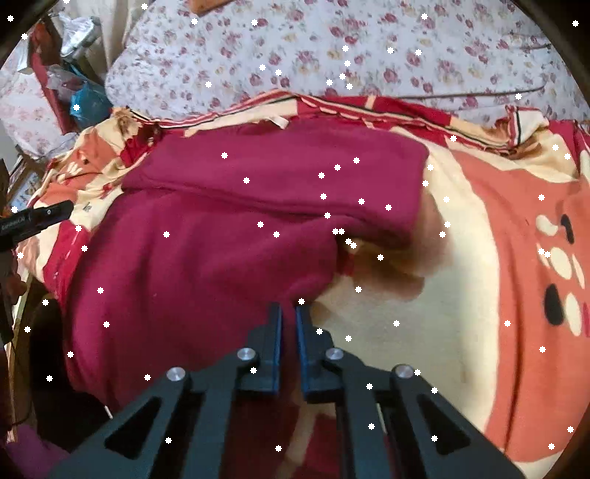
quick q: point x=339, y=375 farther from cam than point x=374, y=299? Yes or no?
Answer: No
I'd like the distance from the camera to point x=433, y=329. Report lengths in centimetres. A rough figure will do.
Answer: About 11cm
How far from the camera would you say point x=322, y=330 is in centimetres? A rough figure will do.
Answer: About 10cm
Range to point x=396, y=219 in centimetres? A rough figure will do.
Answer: About 13cm
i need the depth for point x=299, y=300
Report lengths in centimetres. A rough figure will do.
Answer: About 14cm
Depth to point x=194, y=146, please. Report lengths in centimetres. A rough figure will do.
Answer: About 28cm
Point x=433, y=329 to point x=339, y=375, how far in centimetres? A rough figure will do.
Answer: About 8cm
